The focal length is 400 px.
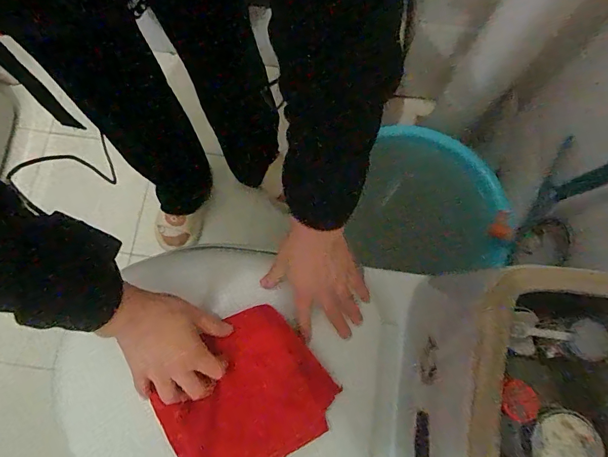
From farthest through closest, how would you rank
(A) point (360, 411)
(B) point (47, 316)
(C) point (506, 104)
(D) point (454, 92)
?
(D) point (454, 92)
(C) point (506, 104)
(A) point (360, 411)
(B) point (47, 316)

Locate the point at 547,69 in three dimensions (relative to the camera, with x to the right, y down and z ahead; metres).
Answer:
(0.431, -0.282, 0.700)

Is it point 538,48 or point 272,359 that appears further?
point 538,48

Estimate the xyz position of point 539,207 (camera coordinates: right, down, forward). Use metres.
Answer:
(0.471, -0.041, 0.791)

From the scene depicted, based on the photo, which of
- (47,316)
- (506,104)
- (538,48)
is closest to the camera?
(47,316)

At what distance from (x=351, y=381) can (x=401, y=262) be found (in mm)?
189

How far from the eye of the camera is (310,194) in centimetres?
41.4

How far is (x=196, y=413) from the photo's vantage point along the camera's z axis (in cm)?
46.3

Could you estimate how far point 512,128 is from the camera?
81.9cm

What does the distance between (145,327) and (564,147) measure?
754 millimetres

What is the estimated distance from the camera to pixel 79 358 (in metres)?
0.508

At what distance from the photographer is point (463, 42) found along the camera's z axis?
854mm

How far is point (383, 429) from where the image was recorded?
1.748 ft

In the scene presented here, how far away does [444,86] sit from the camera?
3.112 feet

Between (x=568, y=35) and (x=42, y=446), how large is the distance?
1.403 m

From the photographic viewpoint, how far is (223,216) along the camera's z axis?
41.24 inches

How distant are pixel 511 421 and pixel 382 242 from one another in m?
0.293

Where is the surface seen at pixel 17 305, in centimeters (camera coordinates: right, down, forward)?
(-23.8, 6.4, 33.0)

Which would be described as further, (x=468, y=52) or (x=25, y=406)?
(x=25, y=406)

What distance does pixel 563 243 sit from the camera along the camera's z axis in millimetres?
755

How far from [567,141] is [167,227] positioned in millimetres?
883

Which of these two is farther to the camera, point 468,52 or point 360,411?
point 468,52

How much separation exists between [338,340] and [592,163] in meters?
0.541
